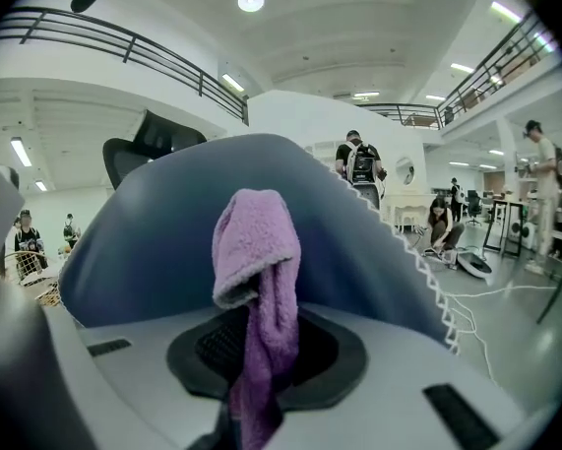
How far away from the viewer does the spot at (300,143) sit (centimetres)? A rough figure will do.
About 270 cm.

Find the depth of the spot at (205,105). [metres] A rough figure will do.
About 1.84 m.

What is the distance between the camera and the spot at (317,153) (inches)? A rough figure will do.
About 101 in.

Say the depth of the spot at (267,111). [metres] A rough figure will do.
About 2.83 m.

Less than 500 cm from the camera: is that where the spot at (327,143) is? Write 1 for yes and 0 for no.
1

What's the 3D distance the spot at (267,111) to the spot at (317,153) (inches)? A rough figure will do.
About 61 in.

